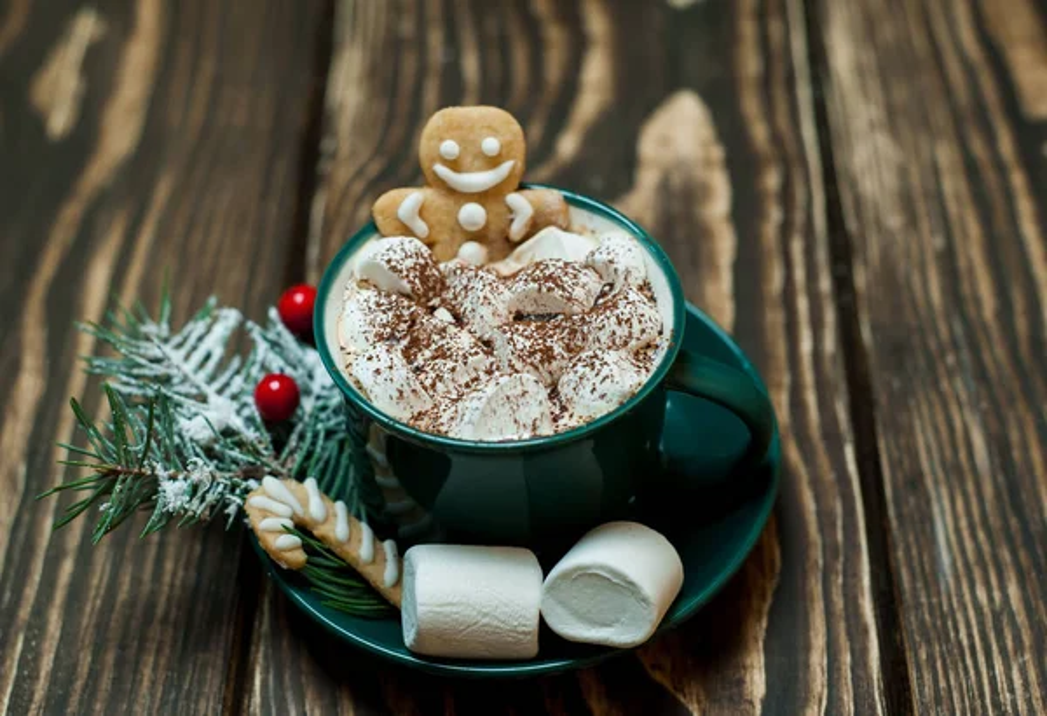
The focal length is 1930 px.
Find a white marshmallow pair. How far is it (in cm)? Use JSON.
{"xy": [517, 592], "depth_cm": 48.3}
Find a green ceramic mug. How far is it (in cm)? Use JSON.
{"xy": [541, 463], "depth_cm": 47.6}
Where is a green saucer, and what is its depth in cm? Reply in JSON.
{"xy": [686, 526], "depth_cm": 51.6}
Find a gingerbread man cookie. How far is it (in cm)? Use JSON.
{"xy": [470, 189], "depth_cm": 51.8}
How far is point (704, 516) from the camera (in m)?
0.52
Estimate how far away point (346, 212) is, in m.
0.64
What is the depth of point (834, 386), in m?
0.58
